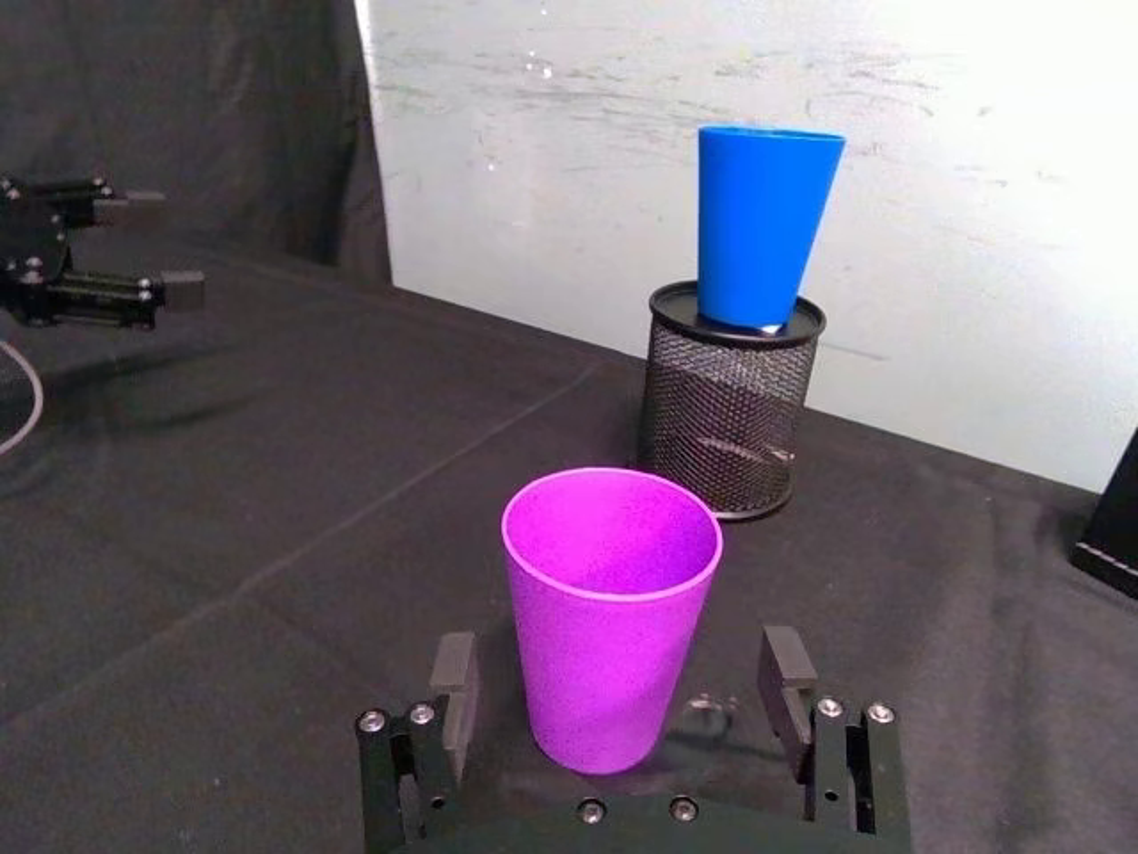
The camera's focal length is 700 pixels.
Am I right that the purple cup is wider than 2.8 centimetres? Return JSON.
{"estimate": true}
how long is the purple cup
Measure in cm. Return JSON.
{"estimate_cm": 9.4}
